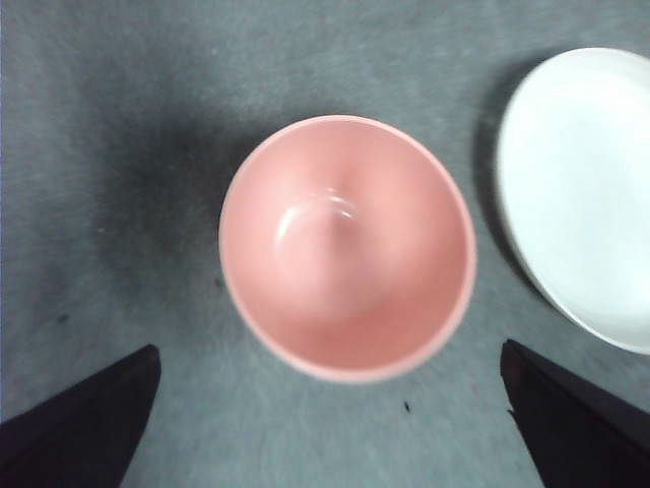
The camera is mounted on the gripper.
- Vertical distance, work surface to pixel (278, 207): 1.7 centimetres
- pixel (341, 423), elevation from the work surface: 0.0 centimetres
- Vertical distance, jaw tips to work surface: 13.0 centimetres
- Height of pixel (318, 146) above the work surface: 3.8 centimetres
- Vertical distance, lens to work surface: 25.3 centimetres
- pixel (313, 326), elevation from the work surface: 1.6 centimetres
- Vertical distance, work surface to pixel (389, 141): 5.0 centimetres
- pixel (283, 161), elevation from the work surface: 4.0 centimetres
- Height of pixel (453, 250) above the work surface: 4.7 centimetres
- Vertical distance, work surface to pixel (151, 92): 0.0 centimetres
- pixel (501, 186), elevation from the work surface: 1.9 centimetres
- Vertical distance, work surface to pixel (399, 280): 1.5 centimetres
